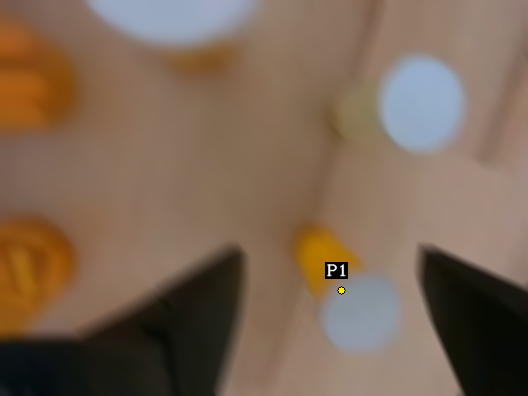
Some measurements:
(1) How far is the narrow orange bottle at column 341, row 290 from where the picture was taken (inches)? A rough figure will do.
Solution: ~4 in
